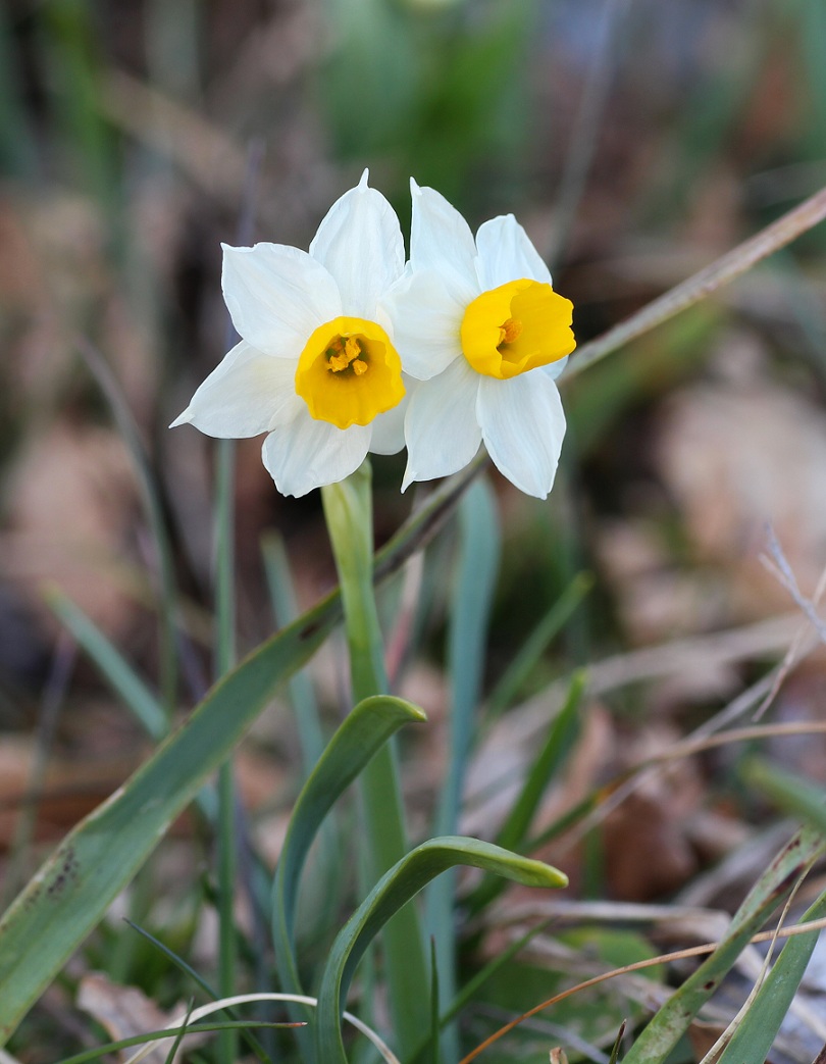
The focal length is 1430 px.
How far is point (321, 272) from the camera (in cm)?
16.9
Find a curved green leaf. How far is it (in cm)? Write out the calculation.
Location: (321, 799)
Opposite edges: (280, 975), (378, 695)
Size in pixels = sqrt((378 - 280)^2 + (975 - 695)^2) = 297 px
True size: about 3.7 cm
Depth = focal length * true size / size in pixels = 1430 * 3.7 / 297 = 17.8 cm
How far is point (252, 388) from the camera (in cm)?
17.3
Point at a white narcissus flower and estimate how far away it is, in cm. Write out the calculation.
Location: (313, 349)
Opposite edges: (280, 490), (364, 173)
Size in pixels = sqrt((364 - 280)^2 + (490 - 173)^2) = 328 px
True size: about 3.9 cm
Depth = focal length * true size / size in pixels = 1430 * 3.9 / 328 = 17.0 cm
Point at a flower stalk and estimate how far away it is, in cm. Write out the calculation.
Location: (384, 764)
Opposite edges: (347, 478), (410, 1045)
Size in pixels = sqrt((410 - 347)^2 + (1045 - 478)^2) = 570 px
True size: about 7.7 cm
Depth = focal length * true size / size in pixels = 1430 * 7.7 / 570 = 19.3 cm
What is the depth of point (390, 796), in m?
0.194
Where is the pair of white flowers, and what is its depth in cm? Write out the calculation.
Location: (394, 347)
Opposite edges: (211, 372), (572, 344)
Size in pixels = sqrt((572 - 211)^2 + (372 - 344)^2) = 362 px
True size: about 4.3 cm
Depth = focal length * true size / size in pixels = 1430 * 4.3 / 362 = 17.0 cm
